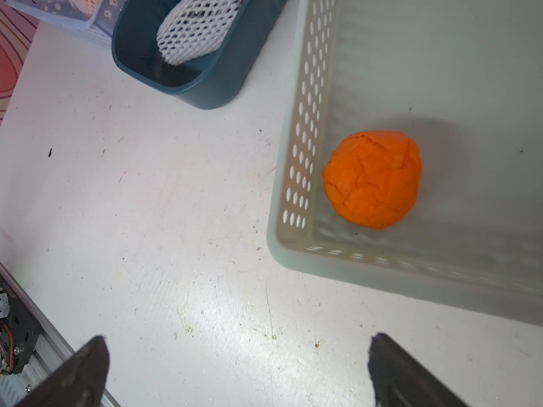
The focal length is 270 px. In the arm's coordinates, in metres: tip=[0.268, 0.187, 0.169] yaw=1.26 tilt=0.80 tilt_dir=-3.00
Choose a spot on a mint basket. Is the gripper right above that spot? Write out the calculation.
Mint basket: at (304, 122)
Spot straight below the gripper: (317, 300)
Offset right in the picture ~ 0.008 m, ignoring height (the point only appears left of the landing spot because of the viewpoint)
Offset up in the picture ~ 0.125 m
Picture right, in the arm's axes = (cos(yaw), sin(yaw)) = (cos(1.26), sin(1.26)) = (0.306, 0.952)
Picture up, in the arm's axes = (-sin(yaw), cos(yaw)) = (-0.952, 0.306)
Move = offset right * picture right + offset up * picture up = 0.008 * (0.306, 0.952) + 0.125 * (-0.952, 0.306) = (-0.117, 0.046) m
Goal = tip + move = (0.268, 0.187) + (-0.117, 0.046) = (0.151, 0.233) m
Length of the move = sqrt((-0.117)**2 + 0.046**2) = 0.126 m
Lined up (within 0.02 m)? 0.126 >= 0.02, so no
